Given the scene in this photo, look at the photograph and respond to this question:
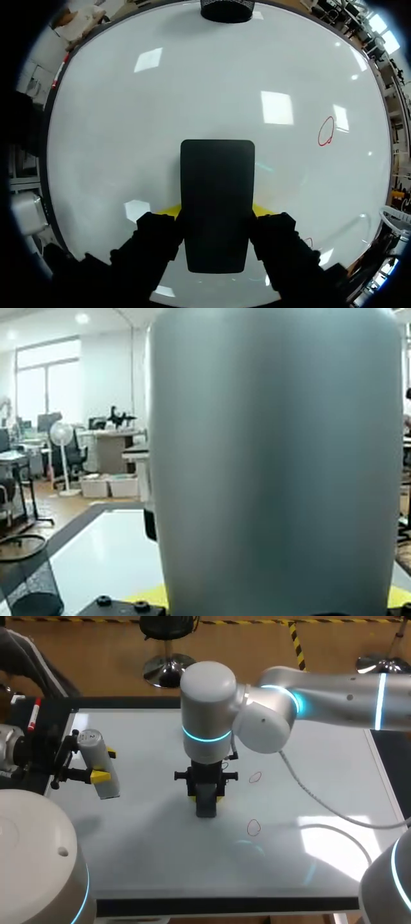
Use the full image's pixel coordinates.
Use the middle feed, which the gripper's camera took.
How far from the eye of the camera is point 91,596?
1.384 ft

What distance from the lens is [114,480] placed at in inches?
155.33

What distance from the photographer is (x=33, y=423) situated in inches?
225.13

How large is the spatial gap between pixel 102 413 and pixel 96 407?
167 millimetres

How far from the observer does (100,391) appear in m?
5.455

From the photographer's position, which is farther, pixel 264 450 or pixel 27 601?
pixel 27 601

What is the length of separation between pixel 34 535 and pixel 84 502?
3611 mm

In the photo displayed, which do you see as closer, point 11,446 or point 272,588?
point 272,588

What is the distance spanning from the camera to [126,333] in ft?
17.265

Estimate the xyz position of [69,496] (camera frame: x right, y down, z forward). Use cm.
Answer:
(-183.8, 44.5, 415.2)

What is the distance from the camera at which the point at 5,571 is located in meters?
0.321

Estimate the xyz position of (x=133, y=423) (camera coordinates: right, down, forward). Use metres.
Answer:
(-1.147, -0.604, 5.122)

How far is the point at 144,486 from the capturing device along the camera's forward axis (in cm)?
195.5

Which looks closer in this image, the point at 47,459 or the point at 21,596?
the point at 21,596

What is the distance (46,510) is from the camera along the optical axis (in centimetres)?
354.0

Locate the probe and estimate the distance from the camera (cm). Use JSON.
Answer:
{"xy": [274, 549], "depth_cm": 5.9}

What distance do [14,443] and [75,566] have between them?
303.5 centimetres

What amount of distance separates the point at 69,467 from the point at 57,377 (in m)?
2.037
